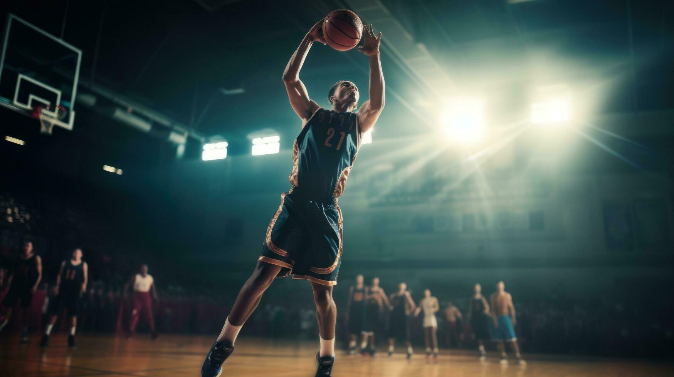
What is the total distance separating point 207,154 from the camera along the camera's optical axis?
17.5 metres

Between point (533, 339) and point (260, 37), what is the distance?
33.8 feet

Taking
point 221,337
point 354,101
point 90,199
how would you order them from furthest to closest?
point 90,199, point 354,101, point 221,337

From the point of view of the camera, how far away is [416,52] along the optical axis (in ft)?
29.6

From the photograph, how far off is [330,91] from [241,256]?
1485cm

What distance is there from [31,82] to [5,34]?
1347mm

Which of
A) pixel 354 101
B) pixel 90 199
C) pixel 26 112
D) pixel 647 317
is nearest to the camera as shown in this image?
pixel 354 101

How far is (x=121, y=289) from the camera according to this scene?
1397 cm

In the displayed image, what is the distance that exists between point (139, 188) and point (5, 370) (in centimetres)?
1499

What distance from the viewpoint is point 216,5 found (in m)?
8.45

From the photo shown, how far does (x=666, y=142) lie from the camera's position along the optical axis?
12172 millimetres

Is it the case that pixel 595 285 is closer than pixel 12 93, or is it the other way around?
pixel 12 93

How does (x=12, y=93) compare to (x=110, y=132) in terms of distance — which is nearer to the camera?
(x=12, y=93)

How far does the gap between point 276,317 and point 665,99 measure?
503 inches

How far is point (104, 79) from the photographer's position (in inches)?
506

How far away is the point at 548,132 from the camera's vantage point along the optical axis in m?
13.2

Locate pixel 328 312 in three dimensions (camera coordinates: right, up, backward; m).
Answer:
(-0.05, -0.73, -2.72)

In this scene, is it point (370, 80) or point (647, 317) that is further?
point (647, 317)

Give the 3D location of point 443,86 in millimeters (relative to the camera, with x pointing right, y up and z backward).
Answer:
(2442, 2340, -10633)

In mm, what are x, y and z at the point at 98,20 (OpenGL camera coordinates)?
(-5473, 3859, -10625)

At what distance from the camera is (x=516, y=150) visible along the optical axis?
44.2ft

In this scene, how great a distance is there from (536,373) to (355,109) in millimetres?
4840

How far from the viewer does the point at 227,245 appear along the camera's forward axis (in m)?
17.5
